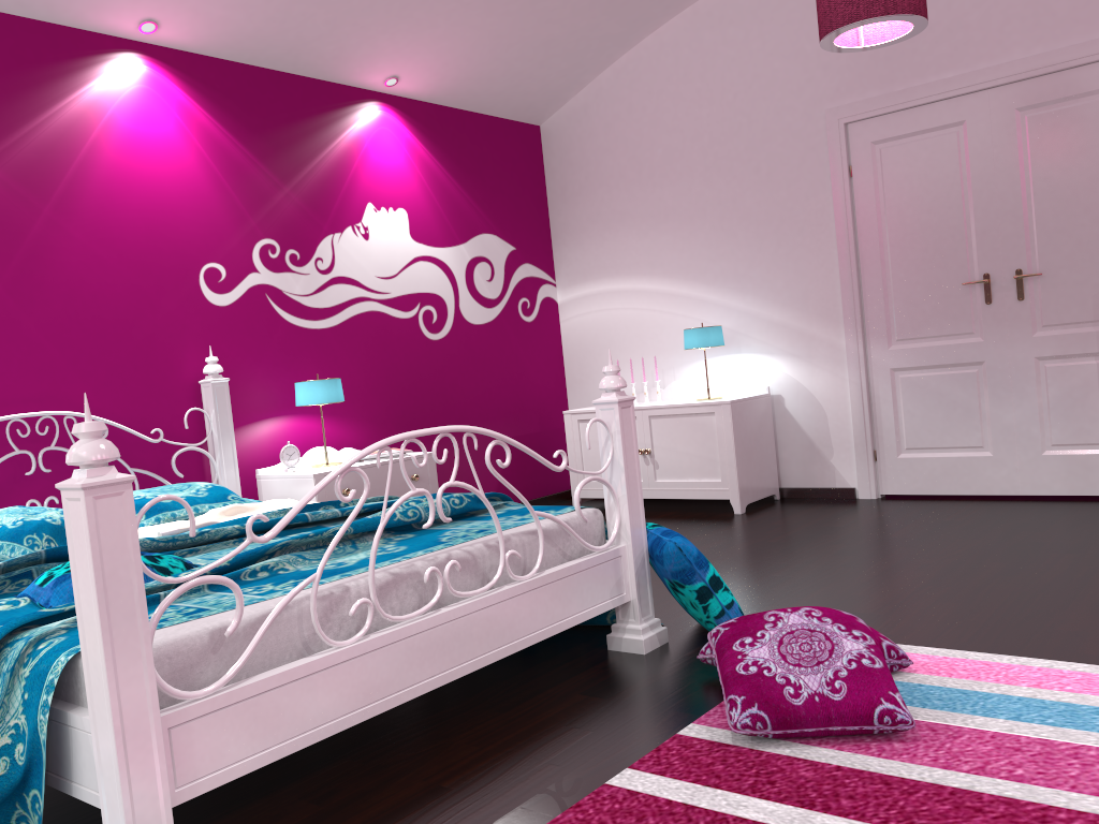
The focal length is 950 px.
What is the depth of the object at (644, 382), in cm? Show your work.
Endpoints: (641, 357), (647, 402)
Actual size ≈ 27.3 cm
Size in pixels = √((647 - 641)² + (402 - 357)²) = 45 px
Distance from the camera = focal length · actual size / size in pixels = 950 · 27.3 / 45 = 576.3 cm
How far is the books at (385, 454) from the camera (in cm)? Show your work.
Endpoints: (363, 456), (415, 455)
Actual size ≈ 25.6 cm
Size in pixels = √((415 - 363)² + (456 - 455)²) = 52 px
Distance from the camera = focal length · actual size / size in pixels = 950 · 25.6 / 52 = 467.7 cm
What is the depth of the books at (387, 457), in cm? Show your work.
Endpoints: (361, 461), (411, 454)
Actual size ≈ 25.4 cm
Size in pixels = √((411 - 361)² + (461 - 454)²) = 50 px
Distance from the camera = focal length · actual size / size in pixels = 950 · 25.4 / 50 = 482.6 cm
